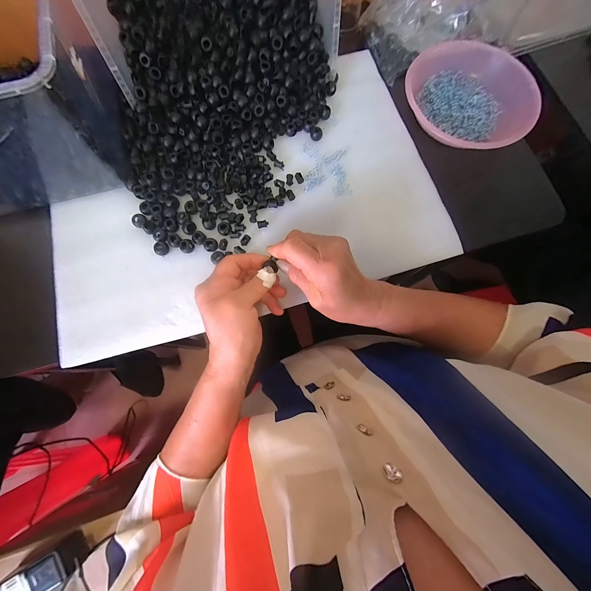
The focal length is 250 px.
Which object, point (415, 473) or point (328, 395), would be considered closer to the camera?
point (415, 473)

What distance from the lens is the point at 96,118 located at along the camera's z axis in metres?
0.33

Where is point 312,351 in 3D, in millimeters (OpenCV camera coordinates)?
(25, 80, 360)

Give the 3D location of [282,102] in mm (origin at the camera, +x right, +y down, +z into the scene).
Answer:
(-19, -275, 357)

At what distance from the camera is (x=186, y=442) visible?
0.26 metres

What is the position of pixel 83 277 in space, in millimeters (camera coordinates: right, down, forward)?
(-260, -22, 306)

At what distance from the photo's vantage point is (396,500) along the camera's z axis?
15.4 cm

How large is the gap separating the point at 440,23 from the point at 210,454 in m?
0.71

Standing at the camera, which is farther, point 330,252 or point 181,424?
point 181,424

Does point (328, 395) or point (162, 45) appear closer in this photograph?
point (328, 395)

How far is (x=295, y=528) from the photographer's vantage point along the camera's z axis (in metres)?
0.15

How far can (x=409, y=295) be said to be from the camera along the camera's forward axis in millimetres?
278

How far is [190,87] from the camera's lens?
33.3 cm

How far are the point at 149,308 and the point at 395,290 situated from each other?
293 mm

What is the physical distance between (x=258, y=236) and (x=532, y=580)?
34.0cm

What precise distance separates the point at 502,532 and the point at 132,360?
88.2 centimetres

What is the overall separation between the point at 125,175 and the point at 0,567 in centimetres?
71.6

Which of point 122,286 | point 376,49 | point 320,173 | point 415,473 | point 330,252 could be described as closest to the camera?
point 415,473

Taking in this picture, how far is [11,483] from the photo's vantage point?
818 mm

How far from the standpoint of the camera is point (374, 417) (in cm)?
21.2

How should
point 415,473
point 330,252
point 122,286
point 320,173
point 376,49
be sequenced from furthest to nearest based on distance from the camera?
point 376,49 → point 320,173 → point 122,286 → point 330,252 → point 415,473

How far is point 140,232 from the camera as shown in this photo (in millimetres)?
323

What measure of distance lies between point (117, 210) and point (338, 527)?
1.313 feet
